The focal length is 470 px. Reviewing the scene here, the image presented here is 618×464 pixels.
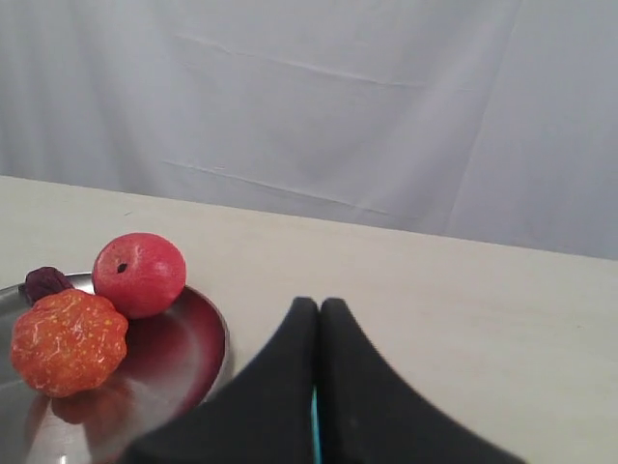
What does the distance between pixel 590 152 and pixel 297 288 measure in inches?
25.69

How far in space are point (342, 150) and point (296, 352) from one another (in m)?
0.938

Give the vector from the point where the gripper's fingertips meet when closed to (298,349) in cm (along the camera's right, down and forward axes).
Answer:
(-0.3, -0.8, -3.1)

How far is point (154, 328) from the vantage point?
461 mm

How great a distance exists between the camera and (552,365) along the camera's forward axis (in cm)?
46.0

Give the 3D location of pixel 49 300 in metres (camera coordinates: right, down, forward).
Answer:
(-0.204, 0.070, 0.379)

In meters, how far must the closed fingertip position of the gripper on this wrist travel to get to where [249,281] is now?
0.445

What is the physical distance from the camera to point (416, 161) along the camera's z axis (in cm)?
98.2

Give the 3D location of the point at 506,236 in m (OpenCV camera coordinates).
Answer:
(0.412, 0.051, 0.993)

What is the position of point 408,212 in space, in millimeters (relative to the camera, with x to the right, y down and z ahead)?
(220, 1, 1038)

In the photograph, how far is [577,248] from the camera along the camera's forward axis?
37.80 inches

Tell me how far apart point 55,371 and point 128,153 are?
0.742 meters

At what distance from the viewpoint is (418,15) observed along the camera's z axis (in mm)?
864

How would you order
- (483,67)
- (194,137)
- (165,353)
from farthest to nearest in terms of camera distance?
1. (194,137)
2. (483,67)
3. (165,353)

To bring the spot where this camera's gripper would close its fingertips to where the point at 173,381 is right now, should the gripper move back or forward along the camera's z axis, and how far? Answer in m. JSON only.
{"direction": "forward", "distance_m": 0.280}

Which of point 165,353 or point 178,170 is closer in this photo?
point 165,353

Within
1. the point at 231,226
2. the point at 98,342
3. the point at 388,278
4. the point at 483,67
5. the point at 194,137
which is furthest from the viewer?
the point at 194,137

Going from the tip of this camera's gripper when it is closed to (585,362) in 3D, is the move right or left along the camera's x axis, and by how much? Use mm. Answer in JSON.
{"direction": "right", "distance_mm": 269}

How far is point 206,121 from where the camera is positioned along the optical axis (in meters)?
1.010

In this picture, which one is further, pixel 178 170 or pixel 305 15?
pixel 178 170

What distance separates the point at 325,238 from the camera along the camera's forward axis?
0.679 m

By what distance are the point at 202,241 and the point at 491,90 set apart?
1.970 feet

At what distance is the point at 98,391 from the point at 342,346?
363 mm

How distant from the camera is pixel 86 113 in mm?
987

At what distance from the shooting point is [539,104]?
34.34 inches

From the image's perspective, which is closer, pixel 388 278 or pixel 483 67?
pixel 388 278

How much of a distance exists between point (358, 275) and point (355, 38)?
513 mm
